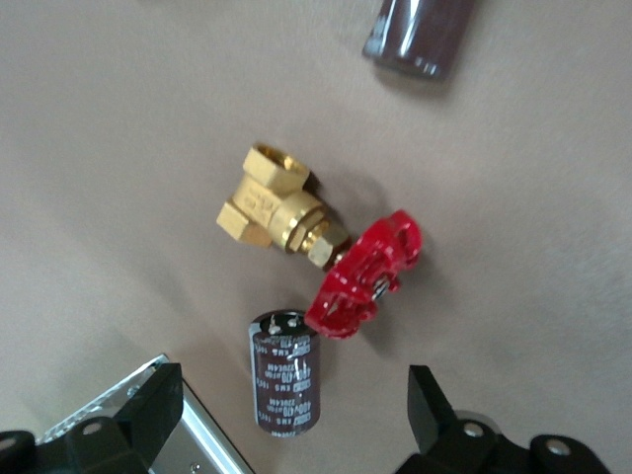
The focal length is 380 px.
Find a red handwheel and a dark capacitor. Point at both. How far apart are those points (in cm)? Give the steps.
Red handwheel: at (365, 274), depth ≈ 11.6 cm
Dark capacitor: at (286, 373), depth ≈ 15.4 cm
Difference in the image plane ≈ 5.1 cm
Depth difference = 15.4 - 11.6 = 3.8 cm
Total distance = √(difference in the image plane² + depth difference²) = √(5.1² + 3.8²) = 6.4 cm
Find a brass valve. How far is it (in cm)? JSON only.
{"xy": [282, 209], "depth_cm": 13.9}
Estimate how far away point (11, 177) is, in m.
0.203
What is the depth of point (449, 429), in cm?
10.8
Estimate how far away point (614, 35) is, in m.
0.119
